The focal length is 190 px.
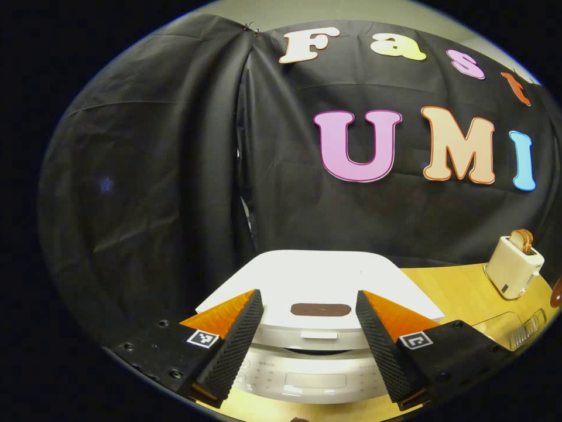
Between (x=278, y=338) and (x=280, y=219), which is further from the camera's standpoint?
(x=280, y=219)

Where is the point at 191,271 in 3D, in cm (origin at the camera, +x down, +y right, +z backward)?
(22.6, -31.1, -55.2)

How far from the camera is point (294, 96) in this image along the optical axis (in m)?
0.59

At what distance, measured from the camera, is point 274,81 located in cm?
59.8

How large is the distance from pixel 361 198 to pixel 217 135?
1.819ft

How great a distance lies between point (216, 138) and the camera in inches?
23.36

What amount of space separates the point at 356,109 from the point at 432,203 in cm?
44.6

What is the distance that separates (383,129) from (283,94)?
1.349ft

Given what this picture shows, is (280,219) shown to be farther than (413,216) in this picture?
Yes

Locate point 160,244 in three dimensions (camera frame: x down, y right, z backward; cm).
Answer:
(10.1, -34.4, -44.3)

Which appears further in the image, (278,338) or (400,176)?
(400,176)

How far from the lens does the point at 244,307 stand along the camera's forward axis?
11.8cm

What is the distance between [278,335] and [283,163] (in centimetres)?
63.0

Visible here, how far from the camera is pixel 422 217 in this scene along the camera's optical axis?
1.645 ft

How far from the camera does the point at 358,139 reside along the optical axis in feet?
1.75

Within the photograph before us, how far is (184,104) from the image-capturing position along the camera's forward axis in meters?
0.44

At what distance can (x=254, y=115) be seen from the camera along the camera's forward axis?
63.7 cm

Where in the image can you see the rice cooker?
(312, 293)
